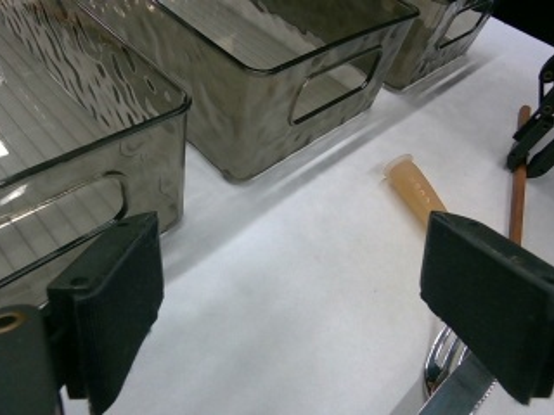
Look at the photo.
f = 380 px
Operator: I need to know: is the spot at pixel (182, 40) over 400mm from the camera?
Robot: nope
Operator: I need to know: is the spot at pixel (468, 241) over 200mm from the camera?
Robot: nope
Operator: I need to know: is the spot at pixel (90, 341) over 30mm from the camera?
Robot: yep
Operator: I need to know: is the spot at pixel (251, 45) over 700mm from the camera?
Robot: nope
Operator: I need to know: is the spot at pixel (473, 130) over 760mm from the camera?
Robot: nope
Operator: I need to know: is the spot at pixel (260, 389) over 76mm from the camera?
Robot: yep
